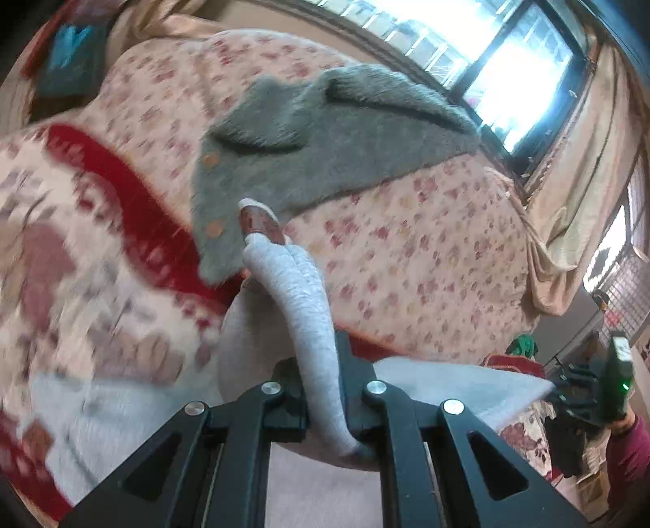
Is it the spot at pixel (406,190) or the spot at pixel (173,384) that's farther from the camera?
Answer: the spot at pixel (406,190)
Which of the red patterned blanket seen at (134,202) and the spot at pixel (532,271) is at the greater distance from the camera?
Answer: the spot at pixel (532,271)
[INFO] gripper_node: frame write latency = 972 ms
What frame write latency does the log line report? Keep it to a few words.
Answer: 972 ms
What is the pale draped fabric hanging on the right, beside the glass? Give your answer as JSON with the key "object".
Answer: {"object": "curtain"}
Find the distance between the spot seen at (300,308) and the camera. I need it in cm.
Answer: 10 cm
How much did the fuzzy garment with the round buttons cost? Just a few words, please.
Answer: Can't tell from the photo.
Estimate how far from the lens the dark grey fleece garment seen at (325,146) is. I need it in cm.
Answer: 40 cm
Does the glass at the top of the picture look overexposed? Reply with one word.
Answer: Yes
